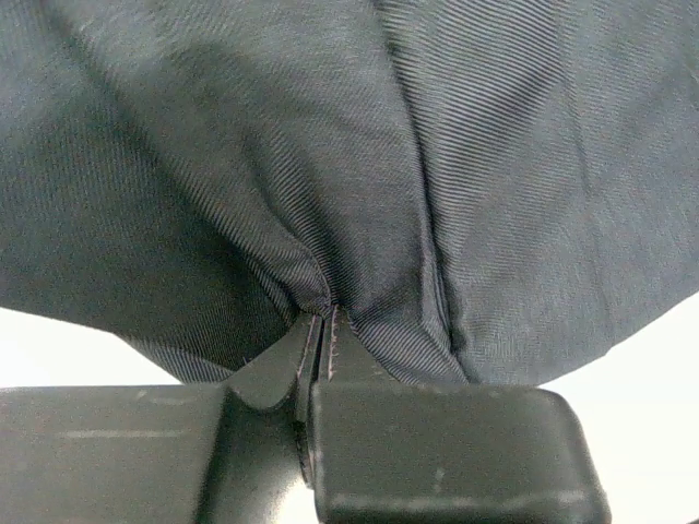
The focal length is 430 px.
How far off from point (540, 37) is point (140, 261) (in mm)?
131

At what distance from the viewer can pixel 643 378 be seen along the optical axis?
240 mm

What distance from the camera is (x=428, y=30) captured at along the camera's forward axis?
0.380ft

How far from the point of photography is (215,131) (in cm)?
11.4

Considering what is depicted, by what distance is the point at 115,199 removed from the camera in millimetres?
112

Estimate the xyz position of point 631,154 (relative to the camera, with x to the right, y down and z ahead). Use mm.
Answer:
(103, -40, 150)

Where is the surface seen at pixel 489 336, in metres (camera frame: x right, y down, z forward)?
(0.055, 0.026, 0.159)

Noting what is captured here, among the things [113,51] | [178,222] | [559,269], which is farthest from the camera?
[559,269]

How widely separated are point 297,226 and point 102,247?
0.053 meters

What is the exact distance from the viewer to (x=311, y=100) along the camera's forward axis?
0.115 meters

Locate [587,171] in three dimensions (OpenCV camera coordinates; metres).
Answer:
(0.086, -0.033, 0.148)

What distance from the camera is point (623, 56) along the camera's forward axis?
13.5 cm

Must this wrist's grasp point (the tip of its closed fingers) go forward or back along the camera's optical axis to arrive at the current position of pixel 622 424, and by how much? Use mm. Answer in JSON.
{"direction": "forward", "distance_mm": 109}

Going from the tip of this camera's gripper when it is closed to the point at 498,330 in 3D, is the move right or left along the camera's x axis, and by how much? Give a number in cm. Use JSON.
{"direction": "right", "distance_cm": 6.4}

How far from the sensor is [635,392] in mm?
246

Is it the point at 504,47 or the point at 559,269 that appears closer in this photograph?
the point at 504,47

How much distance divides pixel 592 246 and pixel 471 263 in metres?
0.053

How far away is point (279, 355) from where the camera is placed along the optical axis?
0.313 ft

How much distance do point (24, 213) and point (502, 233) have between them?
139 millimetres

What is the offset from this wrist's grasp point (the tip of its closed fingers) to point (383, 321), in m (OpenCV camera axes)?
(0.020, 0.002, -0.004)

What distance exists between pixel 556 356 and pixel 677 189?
7.8 centimetres

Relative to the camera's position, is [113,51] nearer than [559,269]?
Yes

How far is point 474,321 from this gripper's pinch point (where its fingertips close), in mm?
53

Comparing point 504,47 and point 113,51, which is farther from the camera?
point 504,47

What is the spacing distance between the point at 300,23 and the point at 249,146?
34 mm

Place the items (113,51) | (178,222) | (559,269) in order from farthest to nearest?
(559,269) → (178,222) → (113,51)

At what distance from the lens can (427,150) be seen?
4.99 inches
